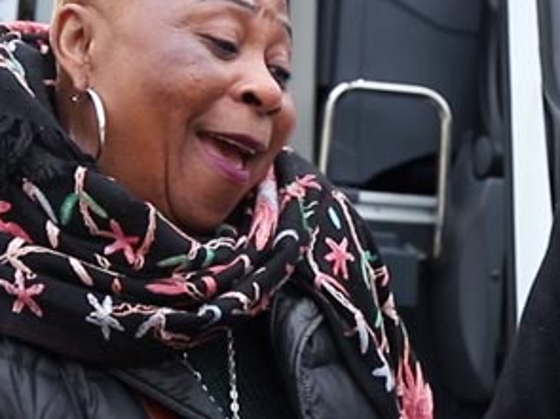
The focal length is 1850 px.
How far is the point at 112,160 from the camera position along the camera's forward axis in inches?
87.8

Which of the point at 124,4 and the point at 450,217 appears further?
the point at 450,217

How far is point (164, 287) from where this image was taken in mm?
2121

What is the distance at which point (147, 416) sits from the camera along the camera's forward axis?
2152 millimetres

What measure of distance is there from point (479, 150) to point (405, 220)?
25 centimetres

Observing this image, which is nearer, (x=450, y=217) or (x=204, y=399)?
(x=204, y=399)

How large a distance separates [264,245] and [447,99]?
1.59 metres

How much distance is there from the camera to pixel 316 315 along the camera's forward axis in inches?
90.9

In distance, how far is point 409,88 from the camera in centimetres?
346

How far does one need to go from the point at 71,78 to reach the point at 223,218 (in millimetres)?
249

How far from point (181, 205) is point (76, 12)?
266 mm

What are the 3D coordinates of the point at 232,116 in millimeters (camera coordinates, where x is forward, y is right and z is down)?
(2204, -56, -110)

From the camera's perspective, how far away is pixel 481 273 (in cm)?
332

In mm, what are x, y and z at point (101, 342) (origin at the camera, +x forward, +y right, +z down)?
(2093, -197, 148)

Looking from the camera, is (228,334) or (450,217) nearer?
(228,334)

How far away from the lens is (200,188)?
2227 millimetres

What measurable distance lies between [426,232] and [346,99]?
34cm

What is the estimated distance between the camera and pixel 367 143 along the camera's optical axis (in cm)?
374

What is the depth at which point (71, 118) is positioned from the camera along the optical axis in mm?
2264

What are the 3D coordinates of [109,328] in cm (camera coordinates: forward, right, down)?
(208, -19, 13)

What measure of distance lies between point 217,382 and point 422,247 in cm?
141
